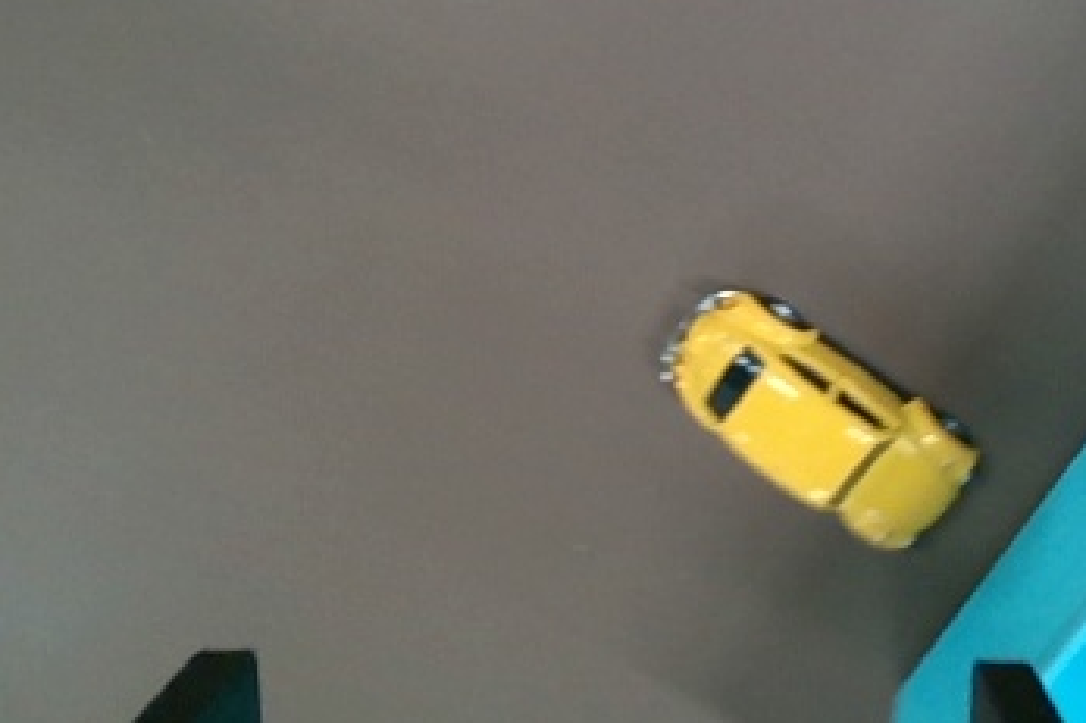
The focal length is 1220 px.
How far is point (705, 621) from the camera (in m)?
0.449
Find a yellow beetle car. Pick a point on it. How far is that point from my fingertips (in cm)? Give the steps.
Where the fingertips would meet: pixel (625, 686), depth: about 16.4 cm
Yellow beetle car: pixel (855, 446), depth: about 38.6 cm
Forward = object depth - fingertip depth = 38.6 - 16.4 = 22.2 cm
Right of the fingertips: about 5.9 cm
Down from the fingertips: about 0.4 cm
Straight-line distance = sqrt(forward^2 + right^2 + down^2) = sqrt(22.2^2 + 5.9^2 + 0.4^2) = 23.0 cm
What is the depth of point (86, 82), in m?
0.423
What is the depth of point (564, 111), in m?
0.404
